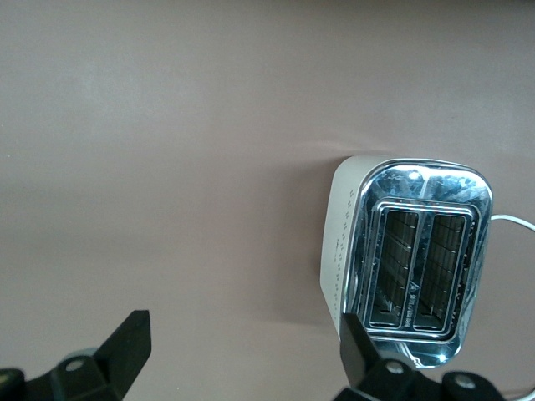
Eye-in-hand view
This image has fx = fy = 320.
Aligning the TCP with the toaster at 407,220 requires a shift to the right.
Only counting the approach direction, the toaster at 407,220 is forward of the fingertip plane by 20.7 centimetres.
